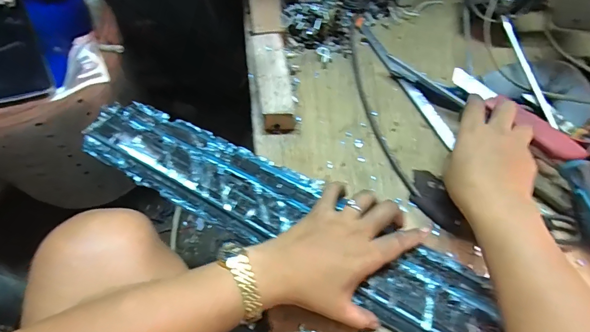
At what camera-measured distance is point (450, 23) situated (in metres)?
0.542

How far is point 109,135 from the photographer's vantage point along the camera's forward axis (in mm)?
427

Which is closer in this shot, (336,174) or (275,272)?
(275,272)

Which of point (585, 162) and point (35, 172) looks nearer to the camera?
point (585, 162)

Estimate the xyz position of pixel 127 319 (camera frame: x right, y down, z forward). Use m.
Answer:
(-0.115, 0.106, 0.260)

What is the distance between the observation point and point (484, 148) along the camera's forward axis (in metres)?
0.345

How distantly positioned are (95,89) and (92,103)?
0.080 feet

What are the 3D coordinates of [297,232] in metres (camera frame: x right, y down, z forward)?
(0.002, 0.060, 0.344)

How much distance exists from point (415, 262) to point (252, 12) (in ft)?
1.207

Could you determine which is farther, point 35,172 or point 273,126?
point 35,172

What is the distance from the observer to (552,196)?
0.423 m

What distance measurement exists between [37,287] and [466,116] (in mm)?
418

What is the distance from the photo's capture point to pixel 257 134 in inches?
18.01

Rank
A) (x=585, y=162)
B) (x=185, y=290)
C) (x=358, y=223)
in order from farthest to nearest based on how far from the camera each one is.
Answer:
1. (x=585, y=162)
2. (x=358, y=223)
3. (x=185, y=290)

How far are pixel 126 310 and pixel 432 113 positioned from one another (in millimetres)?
392

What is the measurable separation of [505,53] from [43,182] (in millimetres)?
699

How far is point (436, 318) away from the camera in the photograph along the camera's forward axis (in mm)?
352

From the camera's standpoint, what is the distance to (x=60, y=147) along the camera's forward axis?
0.531m

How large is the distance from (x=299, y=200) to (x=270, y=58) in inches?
7.20

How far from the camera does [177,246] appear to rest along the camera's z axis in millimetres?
721

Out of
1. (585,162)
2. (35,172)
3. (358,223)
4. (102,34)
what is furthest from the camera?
(35,172)

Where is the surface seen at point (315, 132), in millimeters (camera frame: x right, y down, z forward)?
(25, -42, 466)

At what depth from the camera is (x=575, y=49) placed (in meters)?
0.520
